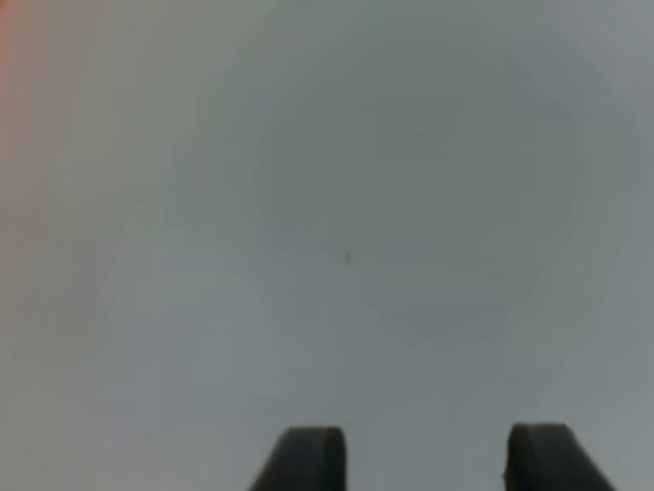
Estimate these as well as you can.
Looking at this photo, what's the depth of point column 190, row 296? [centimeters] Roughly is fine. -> Roughly 42 centimeters.
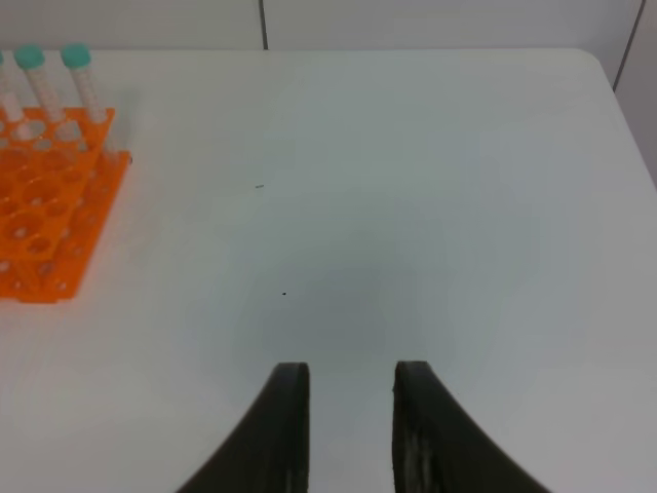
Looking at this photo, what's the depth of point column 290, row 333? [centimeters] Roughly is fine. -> Roughly 45 centimeters.
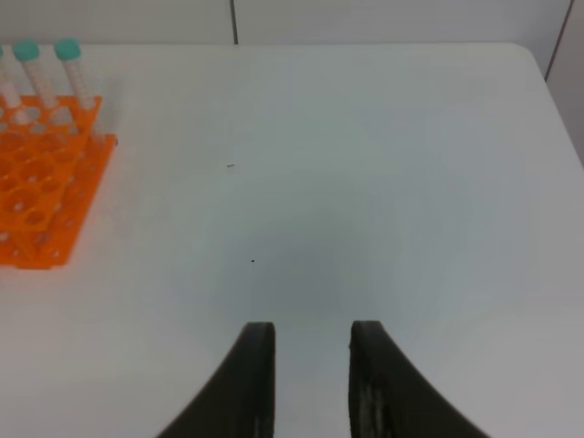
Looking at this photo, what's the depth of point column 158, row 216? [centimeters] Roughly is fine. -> Roughly 51 centimeters.
